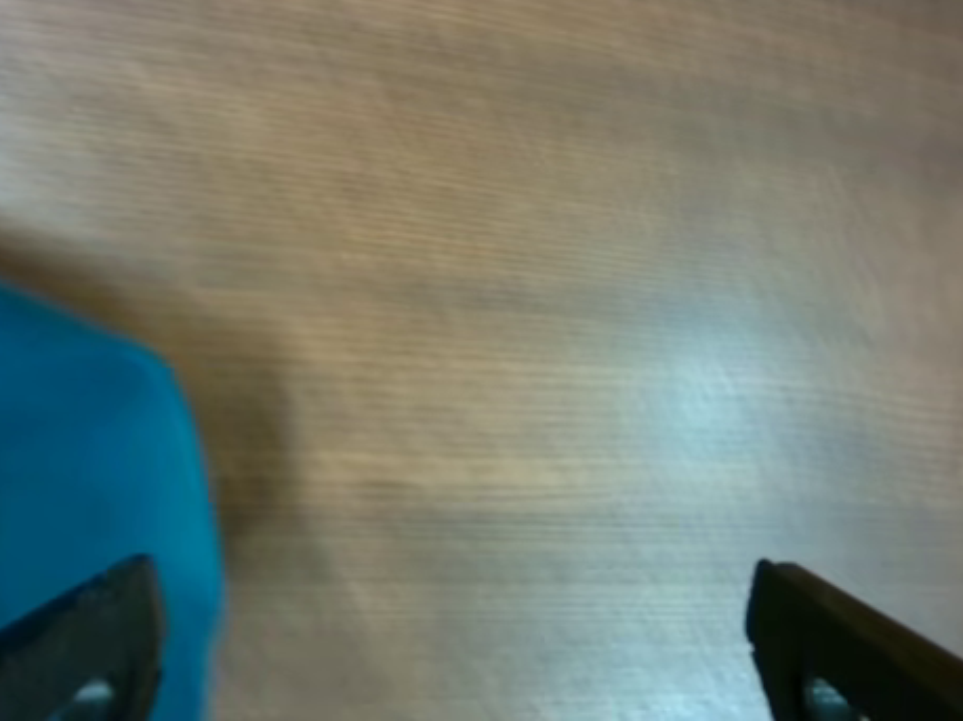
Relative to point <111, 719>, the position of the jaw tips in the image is higher.
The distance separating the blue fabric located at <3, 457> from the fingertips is 4.3 inches.
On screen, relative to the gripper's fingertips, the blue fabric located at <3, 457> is higher.
